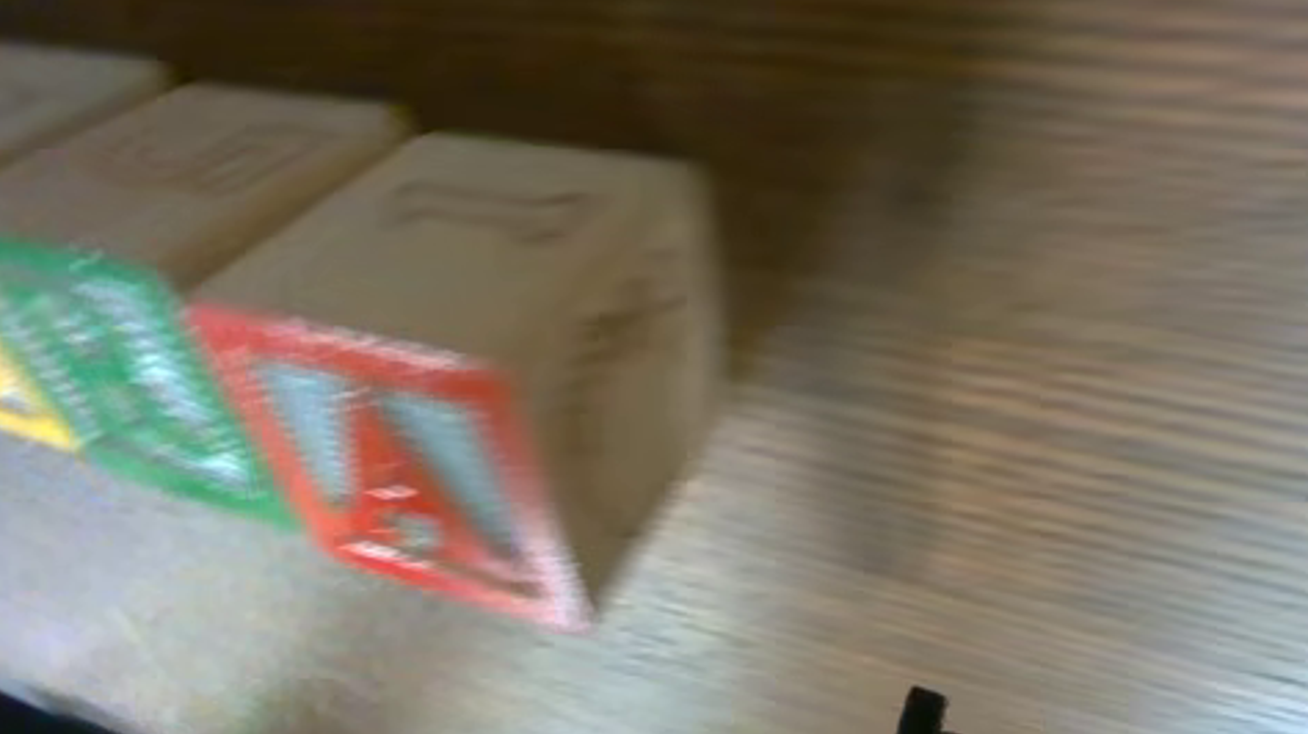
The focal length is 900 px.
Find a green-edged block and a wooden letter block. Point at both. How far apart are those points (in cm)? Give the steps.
Green-edged block: pixel (78, 307), depth ≈ 7.3 cm
Wooden letter block: pixel (128, 208), depth ≈ 7.4 cm
Difference in the image plane ≈ 0.9 cm
Depth difference = 7.4 - 7.3 = 0.1 cm
Distance = sqrt(difference in the image plane^2 + depth difference^2) = sqrt(0.9^2 + 0.1^2) = 0.9 cm
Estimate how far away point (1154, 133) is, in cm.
6.2
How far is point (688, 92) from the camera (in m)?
0.074
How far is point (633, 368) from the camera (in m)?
0.076
